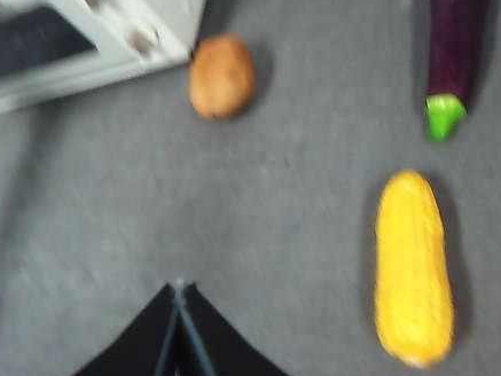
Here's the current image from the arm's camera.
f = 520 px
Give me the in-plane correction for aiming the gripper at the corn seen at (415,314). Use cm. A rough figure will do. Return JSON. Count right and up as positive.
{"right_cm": 14, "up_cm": -11}
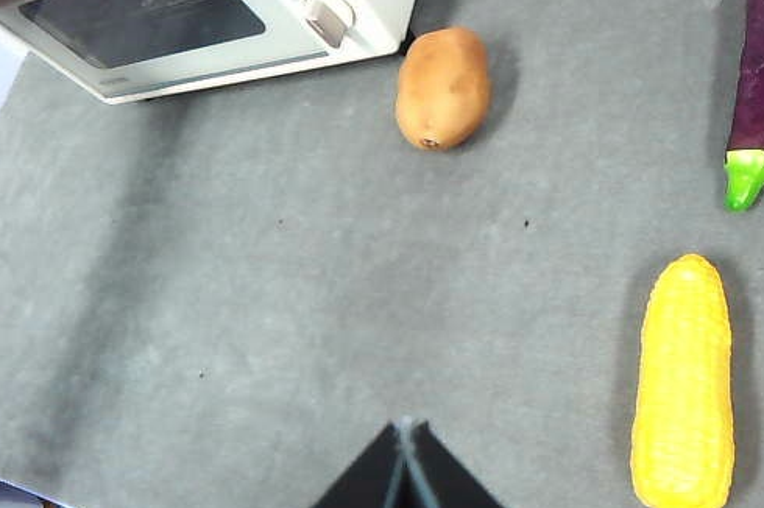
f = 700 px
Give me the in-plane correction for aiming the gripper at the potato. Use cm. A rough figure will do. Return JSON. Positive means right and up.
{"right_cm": 2, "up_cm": 3}
